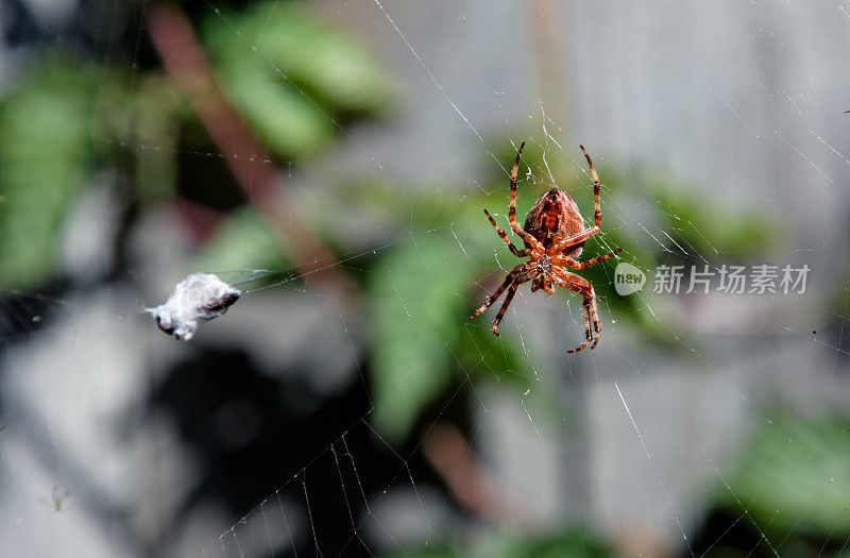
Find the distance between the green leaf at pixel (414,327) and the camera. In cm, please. about 18.9 centimeters
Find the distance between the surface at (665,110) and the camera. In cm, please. about 28.2 centimeters
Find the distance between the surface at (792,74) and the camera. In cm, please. about 26.0 centimeters
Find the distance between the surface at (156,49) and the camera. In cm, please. about 22.1 centimeters
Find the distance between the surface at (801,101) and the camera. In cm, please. about 26.9 centimeters
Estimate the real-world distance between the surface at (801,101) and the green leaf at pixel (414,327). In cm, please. about 16.9 centimeters
